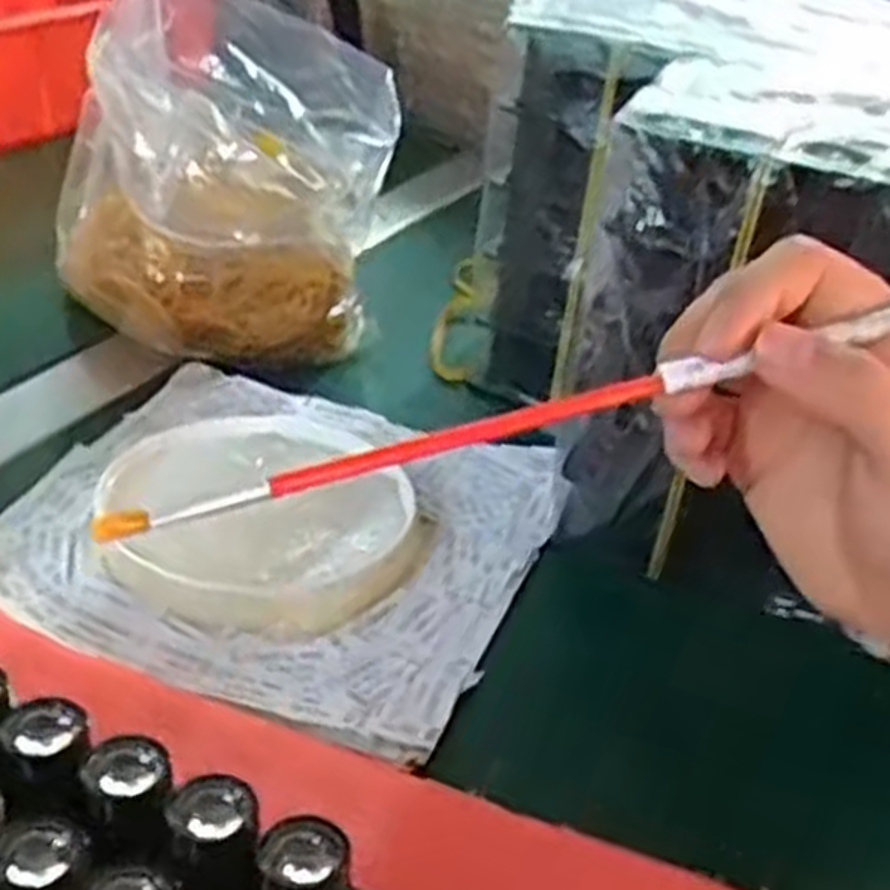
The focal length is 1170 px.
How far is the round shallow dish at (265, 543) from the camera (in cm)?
45.4
